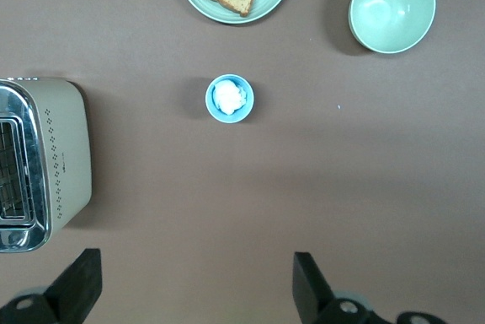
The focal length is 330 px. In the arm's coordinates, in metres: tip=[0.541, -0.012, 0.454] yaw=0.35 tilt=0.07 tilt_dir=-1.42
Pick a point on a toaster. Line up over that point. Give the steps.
Toaster: at (25, 123)
Spot straight below the gripper: (216, 140)
Gap right in the picture ≈ -0.251 m
Gap up in the picture ≈ 0.052 m
Picture right, in the arm's axes = (cos(yaw), sin(yaw)) = (cos(0.35), sin(0.35)) = (0.939, 0.343)
Picture up, in the arm's axes = (-sin(yaw), cos(yaw)) = (-0.343, 0.939)
Move = gap right · picture right + gap up · picture up = -0.251 · (0.939, 0.343) + 0.052 · (-0.343, 0.939) = (-0.254, -0.037) m
Target = tip + move = (0.541, -0.012) + (-0.254, -0.037) = (0.287, -0.049) m
Distance to move = √((-0.254)² + (-0.037)²) = 0.257 m
Lined up before moving (within 0.02 m)? 0.257 ≥ 0.02, so no
